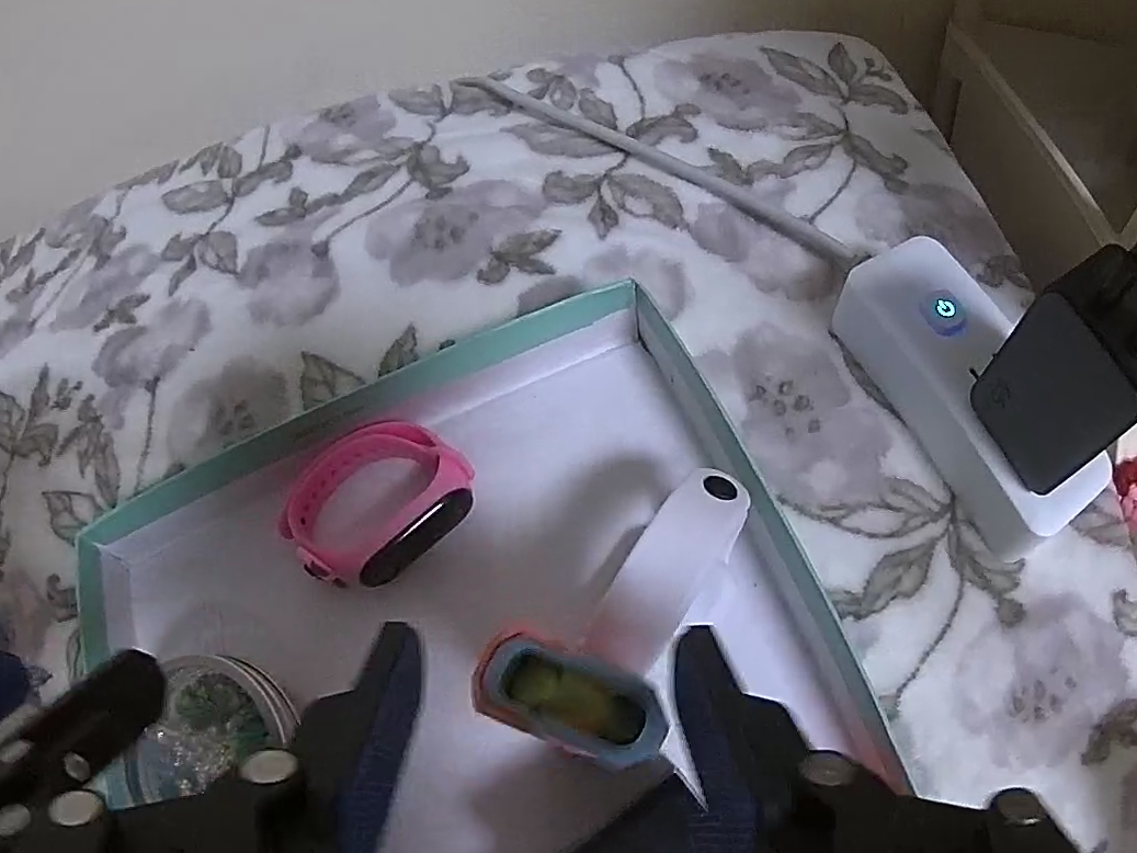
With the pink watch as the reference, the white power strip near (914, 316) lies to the right in the picture.
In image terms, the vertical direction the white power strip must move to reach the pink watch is down.
